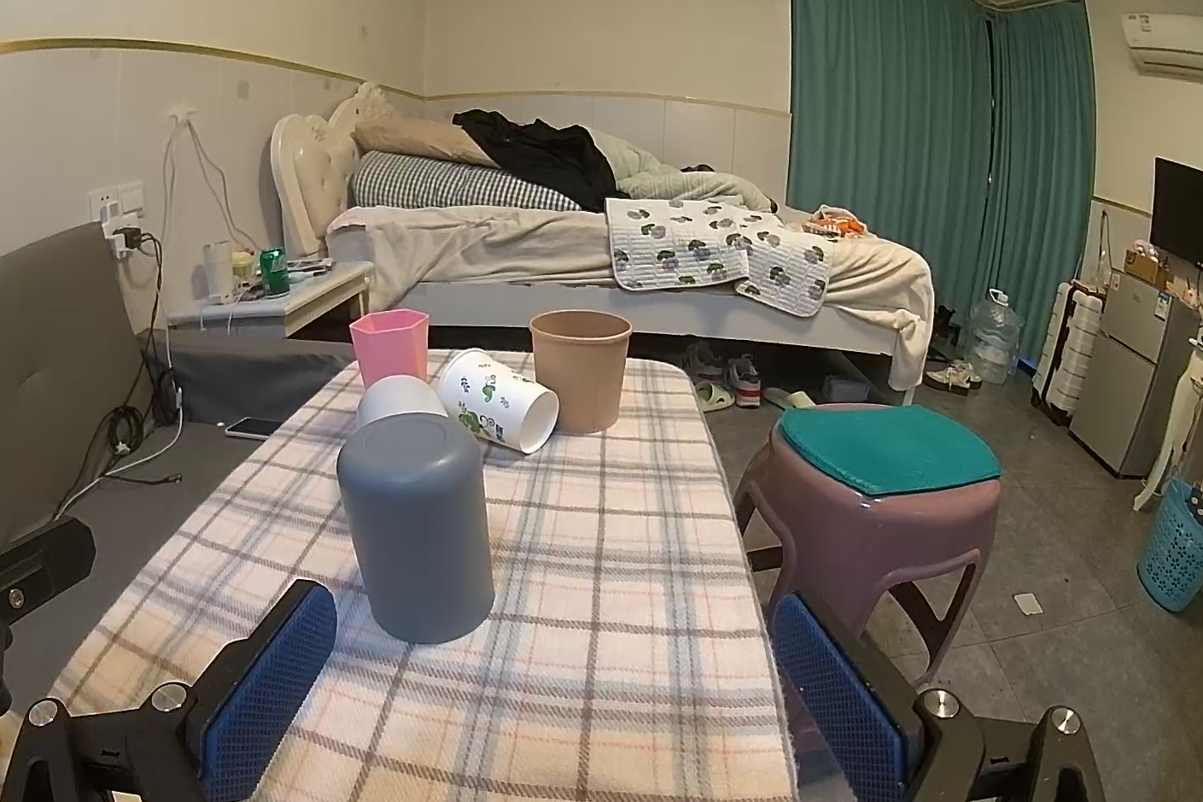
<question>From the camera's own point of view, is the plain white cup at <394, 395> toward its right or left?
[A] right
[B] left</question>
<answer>[B]</answer>
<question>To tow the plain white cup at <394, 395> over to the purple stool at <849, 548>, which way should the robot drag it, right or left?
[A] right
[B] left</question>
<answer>[A]</answer>
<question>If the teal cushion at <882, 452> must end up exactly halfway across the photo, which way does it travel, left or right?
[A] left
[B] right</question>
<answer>[A]</answer>
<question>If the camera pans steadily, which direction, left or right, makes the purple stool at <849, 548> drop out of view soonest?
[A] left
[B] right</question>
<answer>[A]</answer>
